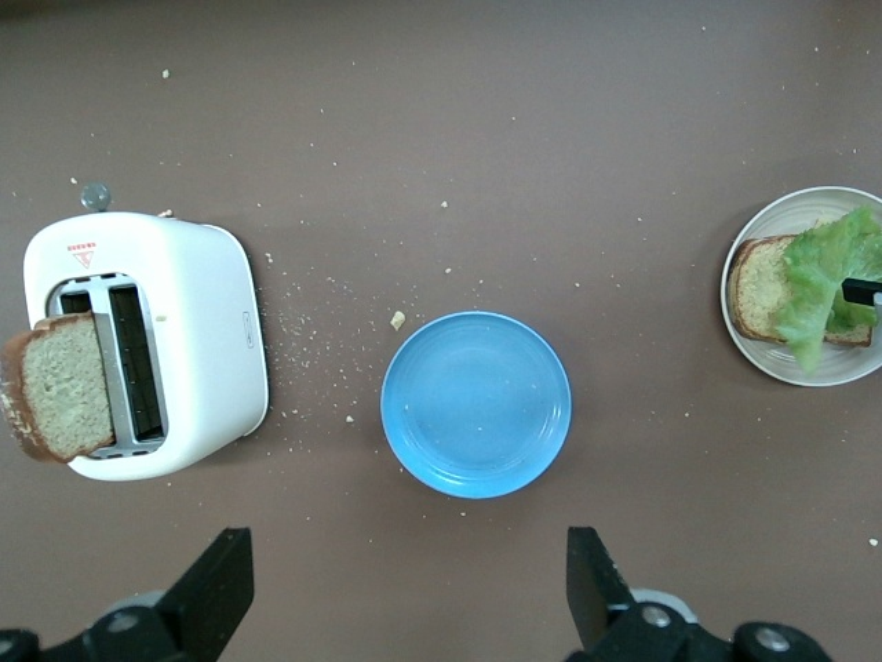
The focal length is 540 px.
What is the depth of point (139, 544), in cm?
61.6
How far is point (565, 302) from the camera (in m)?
0.56
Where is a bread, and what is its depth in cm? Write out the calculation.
Position in the image: (53, 386)
Edge pixels: (41, 321), (63, 461)
Apparent size = √((63 − 41)² + (461 − 321)²) = 142 px
Actual size ≈ 10.4 cm
Distance from the camera = focal length × actual size / apparent size = 540 × 10.4 / 142 = 39.5 cm
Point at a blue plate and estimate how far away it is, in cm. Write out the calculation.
Position in the image: (476, 406)
Edge pixels: (381, 404), (571, 404)
Apparent size = 571 − 381 = 190 px
Actual size ≈ 19.8 cm
Distance from the camera = focal length × actual size / apparent size = 540 × 19.8 / 190 = 56.3 cm
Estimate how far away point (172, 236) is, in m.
0.44
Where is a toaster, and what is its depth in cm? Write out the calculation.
Position in the image: (163, 283)
Edge pixels: (126, 213), (169, 472)
Apparent size = √((169 − 126)² + (472 − 213)²) = 263 px
Actual size ≈ 21.1 cm
Distance from the camera = focal length × actual size / apparent size = 540 × 21.1 / 263 = 43.3 cm
